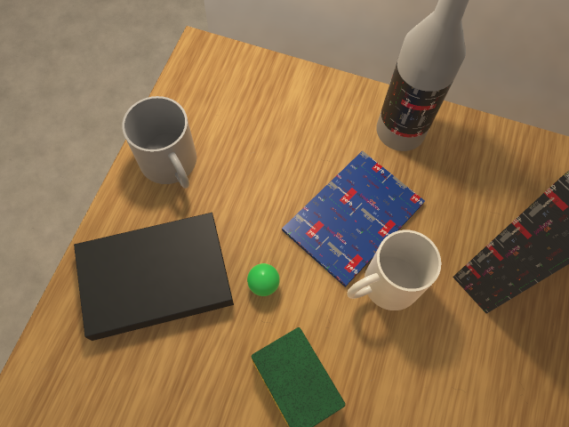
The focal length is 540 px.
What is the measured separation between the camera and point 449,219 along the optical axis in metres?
0.768

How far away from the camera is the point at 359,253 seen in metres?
0.735

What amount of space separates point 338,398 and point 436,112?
1.300 ft

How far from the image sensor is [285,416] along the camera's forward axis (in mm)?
622

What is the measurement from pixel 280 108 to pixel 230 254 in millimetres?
250

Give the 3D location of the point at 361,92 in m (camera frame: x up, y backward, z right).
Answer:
(0.191, -0.850, 0.122)

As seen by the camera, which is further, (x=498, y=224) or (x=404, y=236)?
(x=498, y=224)

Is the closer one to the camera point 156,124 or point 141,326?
point 141,326

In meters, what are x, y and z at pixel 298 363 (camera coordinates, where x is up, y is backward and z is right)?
(-0.180, -0.646, 0.017)

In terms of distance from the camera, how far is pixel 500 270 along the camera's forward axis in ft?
2.042

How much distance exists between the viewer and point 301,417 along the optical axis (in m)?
0.622

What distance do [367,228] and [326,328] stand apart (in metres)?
0.151

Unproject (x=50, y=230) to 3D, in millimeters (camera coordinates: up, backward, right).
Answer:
(-45, -1398, -610)

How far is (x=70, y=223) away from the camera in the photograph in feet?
4.615

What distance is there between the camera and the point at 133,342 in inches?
27.23

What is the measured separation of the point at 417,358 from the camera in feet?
2.265

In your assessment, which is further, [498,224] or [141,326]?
[498,224]

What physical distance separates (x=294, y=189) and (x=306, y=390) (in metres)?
0.284

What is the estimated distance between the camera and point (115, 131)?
4.983 ft

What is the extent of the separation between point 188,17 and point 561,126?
1175 mm

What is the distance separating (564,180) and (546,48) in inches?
17.47
